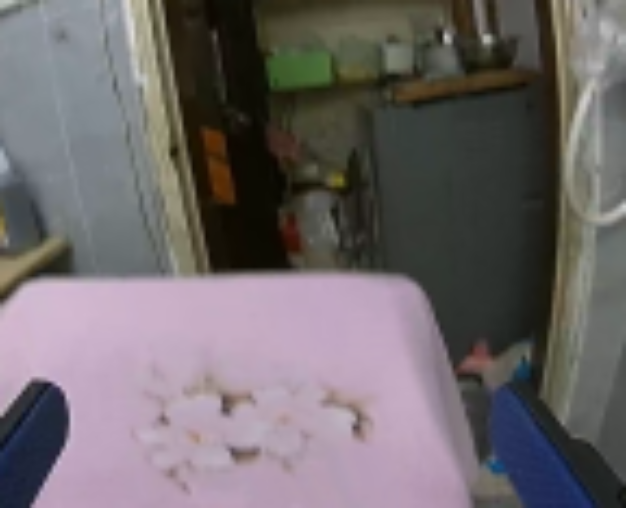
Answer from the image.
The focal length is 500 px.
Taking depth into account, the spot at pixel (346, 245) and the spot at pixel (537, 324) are 928 mm apart.
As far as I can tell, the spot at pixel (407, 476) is 306 mm from the camera.
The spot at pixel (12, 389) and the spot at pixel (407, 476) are 388 mm apart.
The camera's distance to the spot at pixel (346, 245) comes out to 1851 mm.
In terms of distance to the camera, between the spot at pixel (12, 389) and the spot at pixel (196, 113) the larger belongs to the spot at pixel (196, 113).
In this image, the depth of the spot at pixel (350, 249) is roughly 1862 mm.
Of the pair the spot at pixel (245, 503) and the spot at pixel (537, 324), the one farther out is the spot at pixel (537, 324).
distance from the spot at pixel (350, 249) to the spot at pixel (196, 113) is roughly 1038 mm
